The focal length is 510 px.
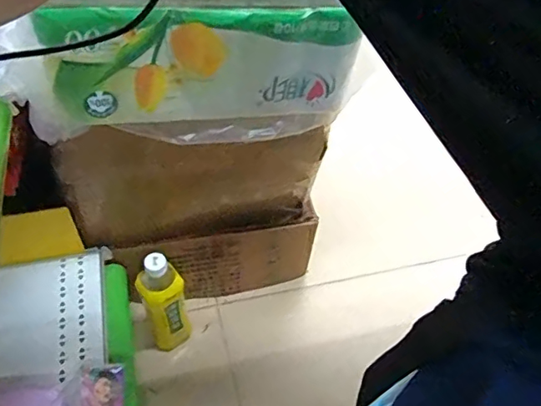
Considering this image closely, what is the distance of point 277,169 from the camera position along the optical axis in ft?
2.486

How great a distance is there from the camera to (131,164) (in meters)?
0.695

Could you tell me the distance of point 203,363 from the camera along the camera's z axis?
33.20 inches

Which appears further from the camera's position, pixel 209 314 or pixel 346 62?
pixel 209 314

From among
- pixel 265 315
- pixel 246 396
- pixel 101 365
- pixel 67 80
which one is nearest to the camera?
pixel 67 80

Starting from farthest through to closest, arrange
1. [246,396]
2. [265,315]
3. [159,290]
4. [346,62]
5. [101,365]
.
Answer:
[265,315] → [246,396] → [159,290] → [101,365] → [346,62]

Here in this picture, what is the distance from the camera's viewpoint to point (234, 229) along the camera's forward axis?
0.837 metres

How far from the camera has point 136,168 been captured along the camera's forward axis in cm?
70.3

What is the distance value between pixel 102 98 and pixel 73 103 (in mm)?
30

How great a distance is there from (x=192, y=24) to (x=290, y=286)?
1.837 feet

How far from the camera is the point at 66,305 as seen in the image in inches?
28.21

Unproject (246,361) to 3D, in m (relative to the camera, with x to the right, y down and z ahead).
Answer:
(-0.040, 0.265, 0.858)

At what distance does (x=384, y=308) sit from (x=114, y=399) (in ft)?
1.628

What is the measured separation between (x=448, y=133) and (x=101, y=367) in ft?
1.697

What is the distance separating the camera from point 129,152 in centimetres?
68.1

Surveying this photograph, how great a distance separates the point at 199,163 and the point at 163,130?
5.44 inches

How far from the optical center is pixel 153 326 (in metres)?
0.871

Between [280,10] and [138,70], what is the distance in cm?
15.6

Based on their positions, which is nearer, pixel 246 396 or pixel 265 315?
pixel 246 396

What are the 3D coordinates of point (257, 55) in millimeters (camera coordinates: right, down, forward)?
(-14, -157, 546)

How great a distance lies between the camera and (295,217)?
0.851 meters

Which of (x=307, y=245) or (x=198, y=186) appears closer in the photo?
(x=198, y=186)

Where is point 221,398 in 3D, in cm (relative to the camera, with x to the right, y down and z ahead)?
(-7.8, 31.3, 81.9)
